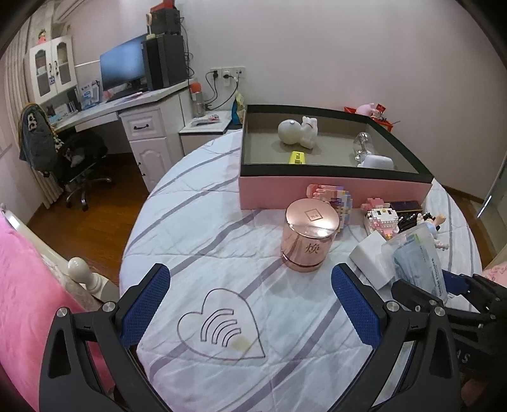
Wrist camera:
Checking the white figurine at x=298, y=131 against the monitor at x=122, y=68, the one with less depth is the white figurine.
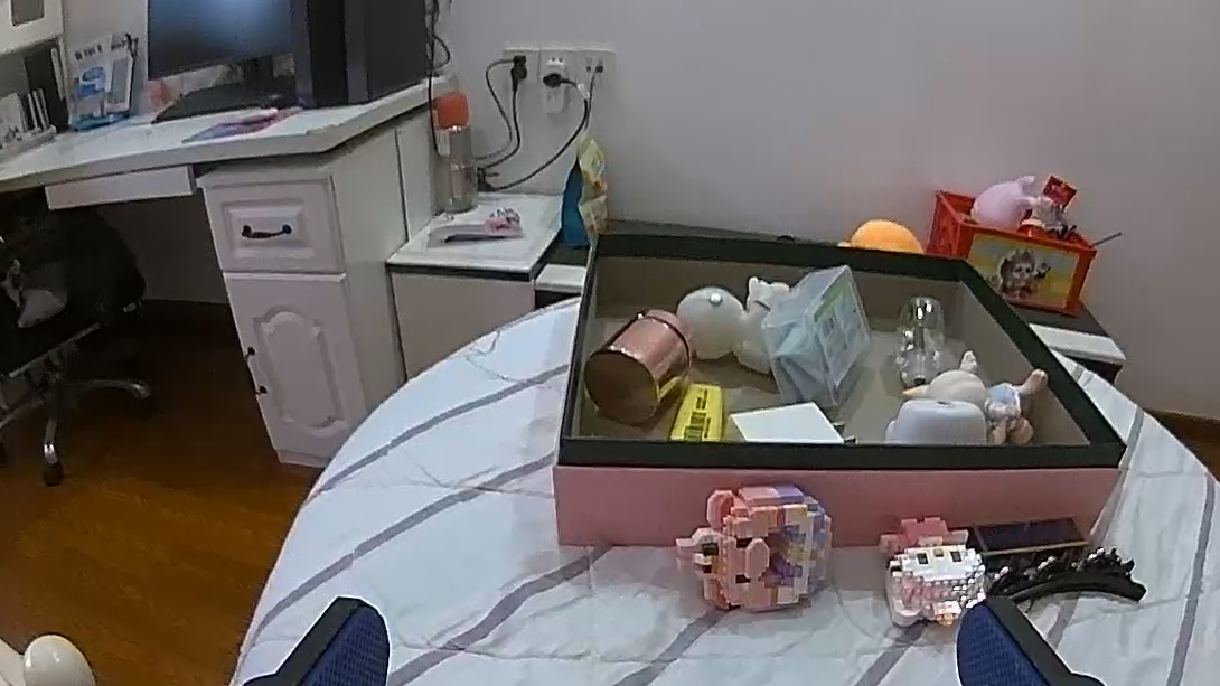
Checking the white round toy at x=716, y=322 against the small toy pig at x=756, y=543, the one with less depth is the small toy pig.
